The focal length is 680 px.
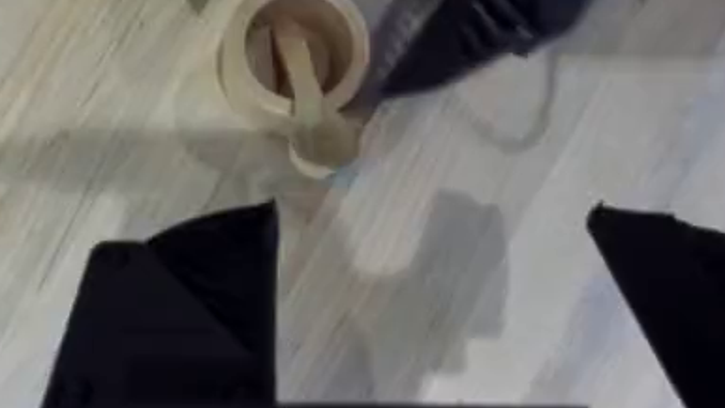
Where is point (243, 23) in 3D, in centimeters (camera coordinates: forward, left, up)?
(26.5, 4.7, 7.2)

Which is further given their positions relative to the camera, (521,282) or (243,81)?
(521,282)

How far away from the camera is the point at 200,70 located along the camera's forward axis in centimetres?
31.7

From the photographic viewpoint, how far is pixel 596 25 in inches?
14.30

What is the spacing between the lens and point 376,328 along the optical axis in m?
0.34

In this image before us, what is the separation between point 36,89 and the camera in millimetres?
300

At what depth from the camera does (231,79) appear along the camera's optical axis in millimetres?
269

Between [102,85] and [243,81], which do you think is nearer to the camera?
[243,81]

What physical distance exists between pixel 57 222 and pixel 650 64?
1.006 feet

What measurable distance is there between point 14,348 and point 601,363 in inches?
11.22

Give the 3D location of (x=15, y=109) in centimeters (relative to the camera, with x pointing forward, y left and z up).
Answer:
(29.8, 16.0, 4.3)

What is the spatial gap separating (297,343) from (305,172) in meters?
0.08

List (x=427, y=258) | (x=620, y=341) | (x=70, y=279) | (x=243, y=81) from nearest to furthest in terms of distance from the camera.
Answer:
(x=243, y=81)
(x=70, y=279)
(x=427, y=258)
(x=620, y=341)

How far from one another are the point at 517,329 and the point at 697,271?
0.21m

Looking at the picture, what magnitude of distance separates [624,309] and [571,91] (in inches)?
4.46

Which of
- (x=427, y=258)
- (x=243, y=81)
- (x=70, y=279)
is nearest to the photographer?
(x=243, y=81)

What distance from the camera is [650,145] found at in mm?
370

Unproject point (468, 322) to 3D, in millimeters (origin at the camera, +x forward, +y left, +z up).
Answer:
(348, -51, -58)

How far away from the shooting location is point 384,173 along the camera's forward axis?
1.108 ft

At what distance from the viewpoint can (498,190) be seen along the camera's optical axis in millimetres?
351

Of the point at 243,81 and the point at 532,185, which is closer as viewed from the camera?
the point at 243,81

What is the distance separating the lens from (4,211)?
0.30 meters

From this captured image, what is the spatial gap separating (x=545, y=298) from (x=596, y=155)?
0.252 ft
